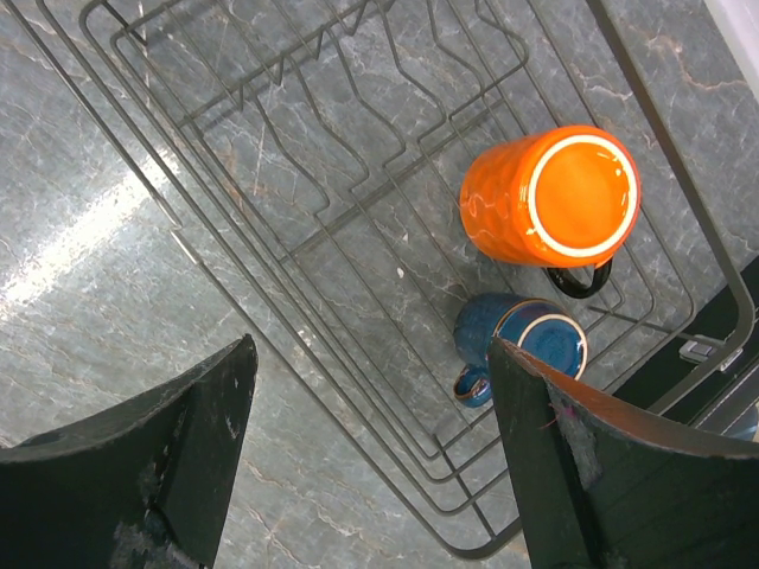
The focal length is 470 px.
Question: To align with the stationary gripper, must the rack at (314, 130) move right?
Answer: Yes.

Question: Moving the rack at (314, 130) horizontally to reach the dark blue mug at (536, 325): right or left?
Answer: Right.

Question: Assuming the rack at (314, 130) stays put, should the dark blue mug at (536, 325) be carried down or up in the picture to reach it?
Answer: Up.

